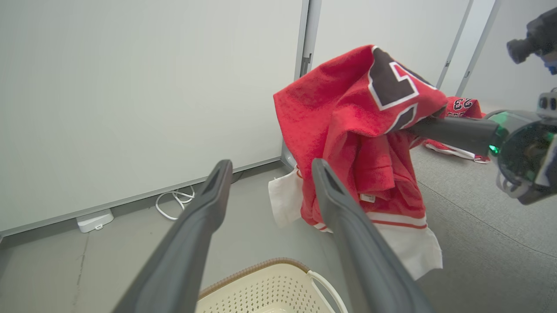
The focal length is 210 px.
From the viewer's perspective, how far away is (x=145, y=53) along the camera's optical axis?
52.4 cm

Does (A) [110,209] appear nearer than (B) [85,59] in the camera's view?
No

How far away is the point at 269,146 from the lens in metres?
0.890

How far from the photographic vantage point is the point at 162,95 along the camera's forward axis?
0.589m

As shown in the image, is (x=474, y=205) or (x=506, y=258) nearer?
(x=506, y=258)

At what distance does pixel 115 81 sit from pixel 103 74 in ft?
0.092

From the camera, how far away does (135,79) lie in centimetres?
53.8

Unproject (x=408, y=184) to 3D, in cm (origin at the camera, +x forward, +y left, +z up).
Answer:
(17.2, -10.6, -2.8)

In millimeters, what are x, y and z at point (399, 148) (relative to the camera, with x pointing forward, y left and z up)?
(173, -100, 1)

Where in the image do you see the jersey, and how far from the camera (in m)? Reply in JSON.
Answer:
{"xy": [357, 130], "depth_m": 0.131}

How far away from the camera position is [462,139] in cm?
15.1

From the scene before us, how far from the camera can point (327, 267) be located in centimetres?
60.3

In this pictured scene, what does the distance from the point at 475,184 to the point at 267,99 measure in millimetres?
613

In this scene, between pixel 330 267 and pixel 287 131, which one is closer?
pixel 287 131

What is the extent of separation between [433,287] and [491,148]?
37.9 centimetres

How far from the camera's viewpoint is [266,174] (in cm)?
96.2

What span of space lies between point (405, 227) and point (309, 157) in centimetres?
11.9

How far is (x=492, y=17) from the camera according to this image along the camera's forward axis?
1022mm
